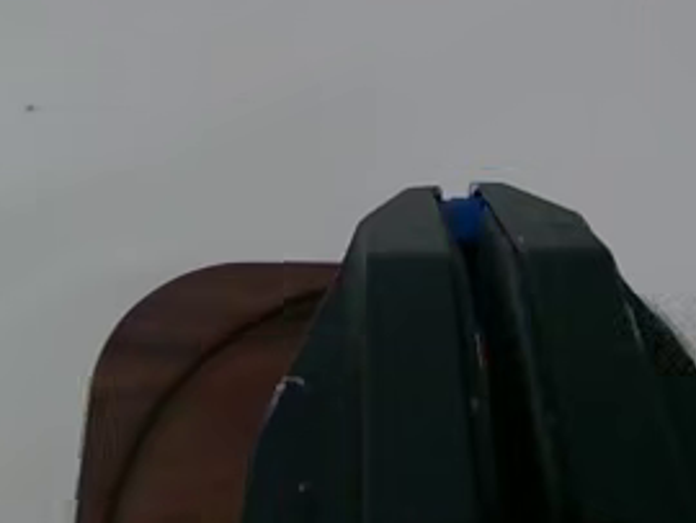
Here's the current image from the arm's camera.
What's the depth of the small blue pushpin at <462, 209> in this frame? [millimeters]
The camera is 88 millimeters from the small blue pushpin at <462, 209>.
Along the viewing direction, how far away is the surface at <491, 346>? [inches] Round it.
The surface at <491, 346> sits about 3 inches away.
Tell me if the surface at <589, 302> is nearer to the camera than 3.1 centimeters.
no
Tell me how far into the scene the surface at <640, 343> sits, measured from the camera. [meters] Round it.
0.07 meters or so.
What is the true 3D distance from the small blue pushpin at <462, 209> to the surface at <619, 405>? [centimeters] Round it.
3 centimeters or so.
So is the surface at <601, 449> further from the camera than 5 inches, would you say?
no
